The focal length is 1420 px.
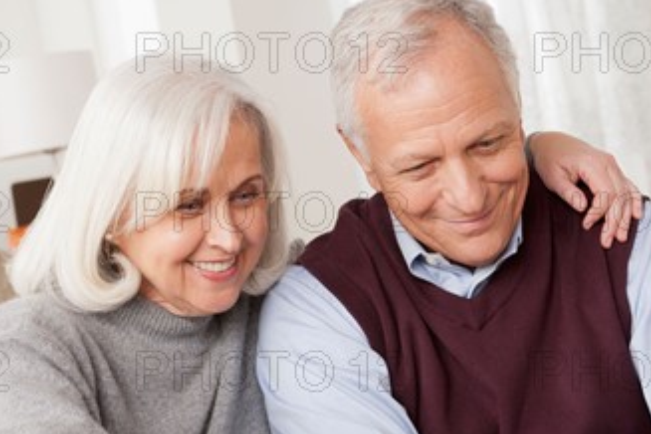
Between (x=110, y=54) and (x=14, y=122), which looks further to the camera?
(x=110, y=54)

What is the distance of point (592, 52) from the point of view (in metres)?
4.74

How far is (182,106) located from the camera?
4.76 ft

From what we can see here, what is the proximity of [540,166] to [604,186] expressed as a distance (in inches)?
5.5

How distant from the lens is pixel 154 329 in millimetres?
1527

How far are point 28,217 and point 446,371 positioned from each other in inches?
113

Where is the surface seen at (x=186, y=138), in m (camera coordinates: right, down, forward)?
(-0.14, -0.08, 1.44)

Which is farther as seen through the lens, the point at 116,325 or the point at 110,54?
the point at 110,54

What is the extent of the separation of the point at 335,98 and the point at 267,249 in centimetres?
19

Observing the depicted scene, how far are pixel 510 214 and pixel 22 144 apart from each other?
2.89 metres

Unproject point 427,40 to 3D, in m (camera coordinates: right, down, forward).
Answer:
(0.11, -0.19, 1.54)

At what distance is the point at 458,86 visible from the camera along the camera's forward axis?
152 cm

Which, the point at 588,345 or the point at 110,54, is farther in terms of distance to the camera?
the point at 110,54

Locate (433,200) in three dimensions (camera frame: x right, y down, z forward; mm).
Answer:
(118, -18, 1556)

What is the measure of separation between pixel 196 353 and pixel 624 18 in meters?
3.50

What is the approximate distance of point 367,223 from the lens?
1672 millimetres

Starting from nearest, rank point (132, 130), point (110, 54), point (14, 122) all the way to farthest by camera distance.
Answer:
point (132, 130), point (14, 122), point (110, 54)

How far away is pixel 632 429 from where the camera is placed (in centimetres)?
151

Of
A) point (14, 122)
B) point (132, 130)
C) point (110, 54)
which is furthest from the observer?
point (110, 54)

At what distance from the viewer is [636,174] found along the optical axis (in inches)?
186

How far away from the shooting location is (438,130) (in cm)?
152

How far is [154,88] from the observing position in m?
1.47

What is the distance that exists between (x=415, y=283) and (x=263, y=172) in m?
0.21
